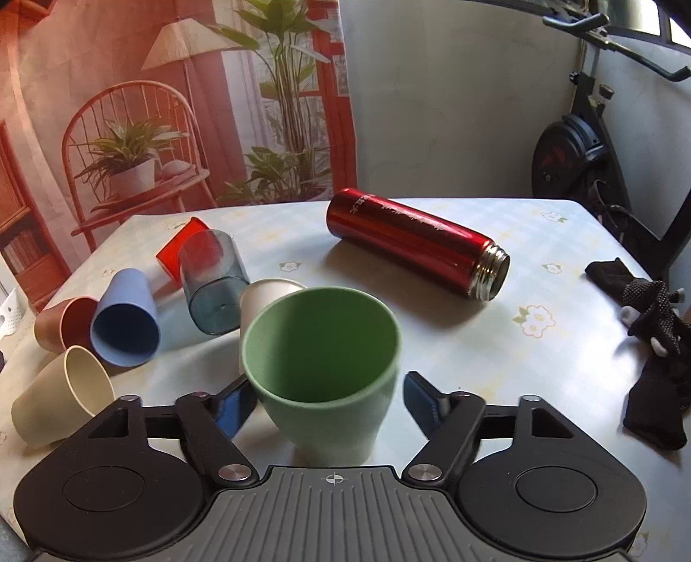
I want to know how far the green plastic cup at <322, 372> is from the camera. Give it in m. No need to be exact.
The green plastic cup at <322, 372> has a depth from the camera of 0.16 metres.

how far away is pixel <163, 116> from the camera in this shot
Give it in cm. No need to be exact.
Looking through the camera, pixel <163, 116> is about 68 centimetres away.

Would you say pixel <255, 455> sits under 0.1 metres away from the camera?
No.

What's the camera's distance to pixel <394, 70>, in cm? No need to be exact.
Pixel <394, 70> appears at a camera distance of 100 centimetres.

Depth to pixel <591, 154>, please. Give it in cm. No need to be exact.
The range from the camera to pixel <591, 154> is 67 centimetres.

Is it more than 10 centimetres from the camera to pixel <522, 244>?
Yes.

